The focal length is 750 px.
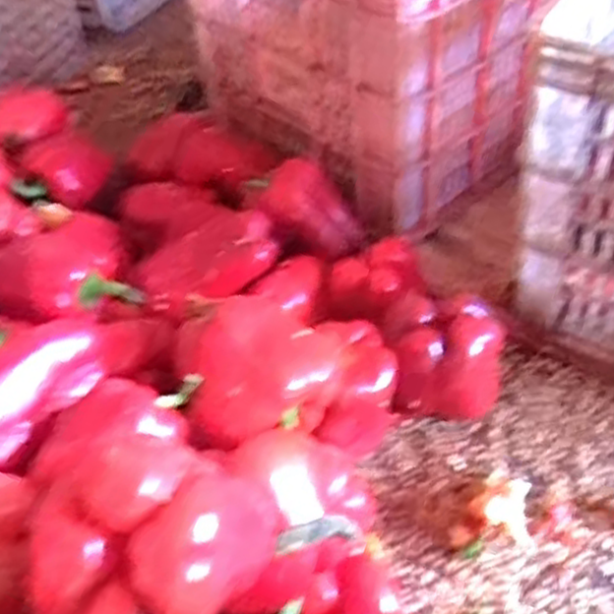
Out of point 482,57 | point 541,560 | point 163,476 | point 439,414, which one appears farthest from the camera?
point 482,57

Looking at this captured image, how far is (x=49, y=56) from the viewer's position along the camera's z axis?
1.022 metres

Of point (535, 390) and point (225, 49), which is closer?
point (535, 390)

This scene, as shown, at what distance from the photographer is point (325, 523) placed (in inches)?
17.48

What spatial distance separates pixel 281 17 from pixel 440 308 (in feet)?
1.121

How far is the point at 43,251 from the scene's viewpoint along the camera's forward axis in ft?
2.108

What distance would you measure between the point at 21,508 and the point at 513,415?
402mm

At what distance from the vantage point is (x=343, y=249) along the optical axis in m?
0.726

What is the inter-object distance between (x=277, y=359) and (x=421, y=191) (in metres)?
0.308

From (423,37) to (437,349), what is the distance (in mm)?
272

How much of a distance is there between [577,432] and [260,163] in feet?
1.419

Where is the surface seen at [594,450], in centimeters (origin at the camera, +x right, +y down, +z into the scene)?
(24.1, 12.0, 62.3)

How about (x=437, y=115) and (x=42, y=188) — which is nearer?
(x=437, y=115)

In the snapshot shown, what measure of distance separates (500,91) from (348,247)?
24.1 centimetres

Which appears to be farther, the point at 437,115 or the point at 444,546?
the point at 437,115

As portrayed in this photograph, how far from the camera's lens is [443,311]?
0.616 metres

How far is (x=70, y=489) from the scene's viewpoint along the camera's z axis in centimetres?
37.0

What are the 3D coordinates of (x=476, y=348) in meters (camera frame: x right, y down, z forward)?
(0.139, 0.034, 0.608)

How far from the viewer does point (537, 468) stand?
24.20 inches

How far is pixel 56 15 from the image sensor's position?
3.375ft

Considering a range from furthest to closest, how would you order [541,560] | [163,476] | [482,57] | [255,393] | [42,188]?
1. [42,188]
2. [482,57]
3. [541,560]
4. [255,393]
5. [163,476]

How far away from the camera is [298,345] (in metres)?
0.541

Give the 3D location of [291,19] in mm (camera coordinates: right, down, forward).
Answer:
(-15, -284, 725)
